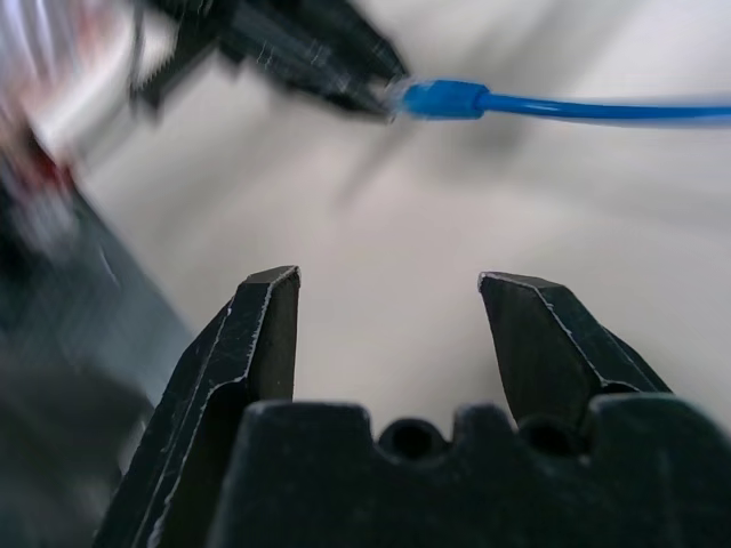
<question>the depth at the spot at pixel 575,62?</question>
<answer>roughly 19.8 cm</answer>
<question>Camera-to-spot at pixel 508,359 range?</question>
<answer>roughly 9.2 cm</answer>
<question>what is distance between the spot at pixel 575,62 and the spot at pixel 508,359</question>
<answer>roughly 16.7 cm</answer>
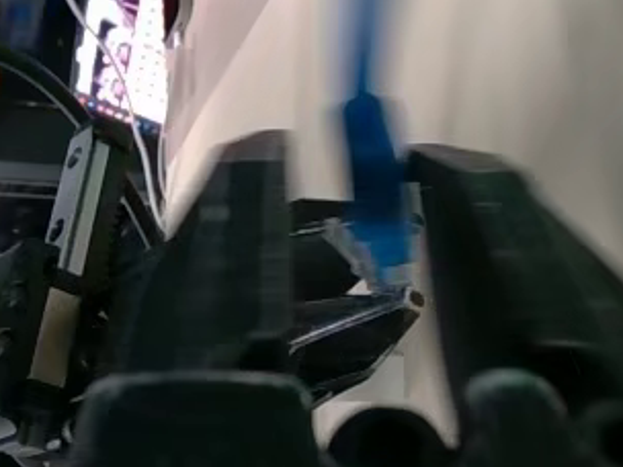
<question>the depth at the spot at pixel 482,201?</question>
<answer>roughly 9.3 cm</answer>
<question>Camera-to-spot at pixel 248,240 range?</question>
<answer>roughly 8.4 cm</answer>
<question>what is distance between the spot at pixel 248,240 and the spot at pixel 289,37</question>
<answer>roughly 36.3 cm</answer>
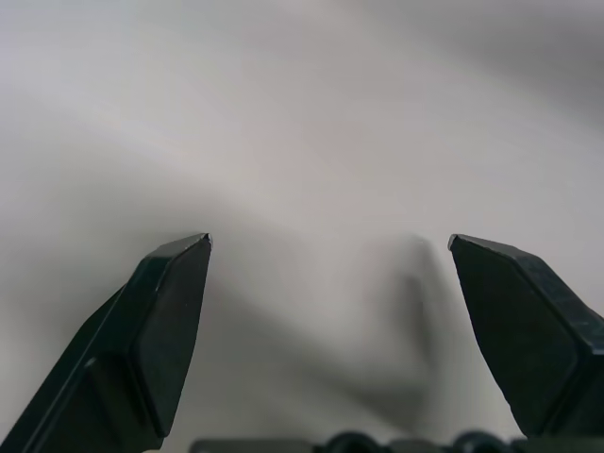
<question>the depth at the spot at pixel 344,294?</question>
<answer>roughly 10.4 cm</answer>
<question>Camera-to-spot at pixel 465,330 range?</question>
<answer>roughly 10.1 cm</answer>
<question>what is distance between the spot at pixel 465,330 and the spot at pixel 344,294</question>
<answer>roughly 3.4 cm</answer>
